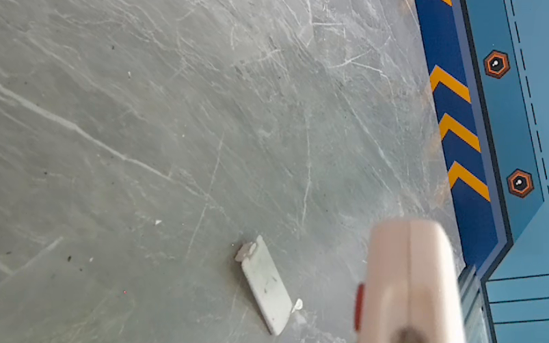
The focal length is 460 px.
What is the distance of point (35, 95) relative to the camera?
21.9 centimetres

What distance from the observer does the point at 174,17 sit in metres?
0.285

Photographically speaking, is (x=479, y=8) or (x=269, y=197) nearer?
(x=269, y=197)

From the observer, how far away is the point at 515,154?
2.335 feet

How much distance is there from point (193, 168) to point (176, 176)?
1.2 centimetres

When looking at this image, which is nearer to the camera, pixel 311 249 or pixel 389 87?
pixel 311 249

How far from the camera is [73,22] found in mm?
236

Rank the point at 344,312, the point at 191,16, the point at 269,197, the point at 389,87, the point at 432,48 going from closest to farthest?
1. the point at 191,16
2. the point at 269,197
3. the point at 344,312
4. the point at 389,87
5. the point at 432,48

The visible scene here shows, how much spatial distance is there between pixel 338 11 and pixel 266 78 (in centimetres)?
16.2

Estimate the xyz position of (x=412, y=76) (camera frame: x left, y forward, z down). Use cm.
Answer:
(-19.9, 64.0, -12.9)

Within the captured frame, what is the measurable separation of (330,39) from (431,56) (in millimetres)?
409

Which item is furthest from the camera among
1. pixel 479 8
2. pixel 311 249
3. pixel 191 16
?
pixel 479 8

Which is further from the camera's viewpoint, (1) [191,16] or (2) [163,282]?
(1) [191,16]

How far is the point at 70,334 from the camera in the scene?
21.8 centimetres

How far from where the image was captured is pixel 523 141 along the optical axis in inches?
27.60

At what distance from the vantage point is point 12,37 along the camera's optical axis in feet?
0.707

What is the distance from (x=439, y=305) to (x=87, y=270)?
0.620 feet

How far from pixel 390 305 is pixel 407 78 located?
0.588m

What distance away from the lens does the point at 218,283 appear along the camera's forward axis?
0.932 ft

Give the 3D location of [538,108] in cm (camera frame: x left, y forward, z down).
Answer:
(-43.5, 68.0, -9.5)

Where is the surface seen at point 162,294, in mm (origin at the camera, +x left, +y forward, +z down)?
(50, 254, 55)

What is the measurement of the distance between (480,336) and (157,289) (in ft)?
2.132

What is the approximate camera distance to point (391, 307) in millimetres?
68
